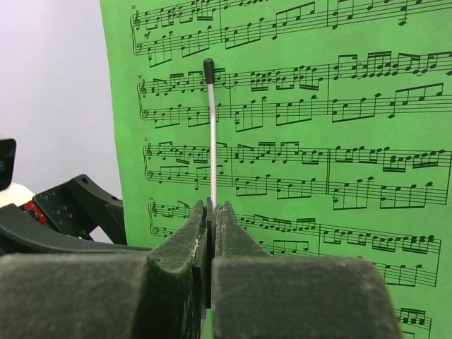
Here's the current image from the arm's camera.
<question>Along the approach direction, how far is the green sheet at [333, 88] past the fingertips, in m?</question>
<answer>0.033 m</answer>
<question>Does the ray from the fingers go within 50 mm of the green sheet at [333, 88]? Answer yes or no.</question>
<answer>no</answer>
